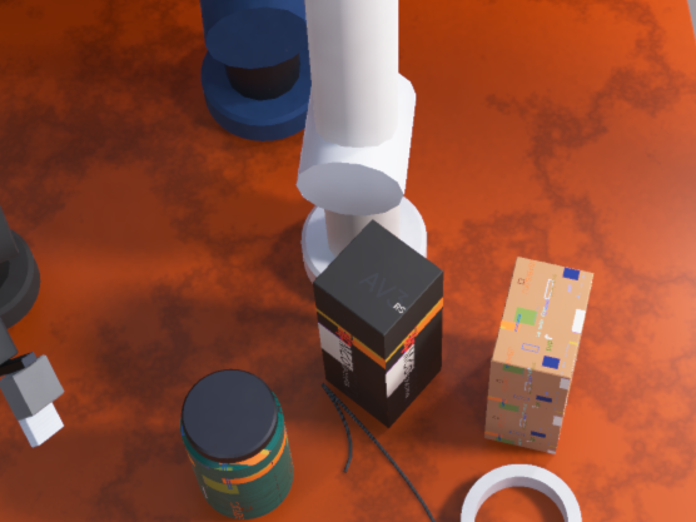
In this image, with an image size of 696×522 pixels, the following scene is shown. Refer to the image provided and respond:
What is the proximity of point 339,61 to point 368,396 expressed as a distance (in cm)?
33.5

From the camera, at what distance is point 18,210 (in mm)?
1519

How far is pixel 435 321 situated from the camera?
1.325 meters

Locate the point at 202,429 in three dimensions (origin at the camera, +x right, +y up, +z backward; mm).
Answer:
(-110, -127, -1261)

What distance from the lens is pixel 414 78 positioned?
156.7 cm

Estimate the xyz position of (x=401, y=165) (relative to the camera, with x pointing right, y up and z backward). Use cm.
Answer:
(4.1, 7.3, -127.7)

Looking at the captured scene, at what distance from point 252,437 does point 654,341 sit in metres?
0.386

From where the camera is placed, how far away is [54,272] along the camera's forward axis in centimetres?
148.9

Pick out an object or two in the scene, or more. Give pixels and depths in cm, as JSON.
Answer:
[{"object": "box", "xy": [536, 354], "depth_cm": 125.6}]

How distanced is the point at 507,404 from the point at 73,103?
0.525 m

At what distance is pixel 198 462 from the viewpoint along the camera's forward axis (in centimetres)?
127.6

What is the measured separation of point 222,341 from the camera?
1.452m

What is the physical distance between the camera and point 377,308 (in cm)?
124.9

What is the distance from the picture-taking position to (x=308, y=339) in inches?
57.05
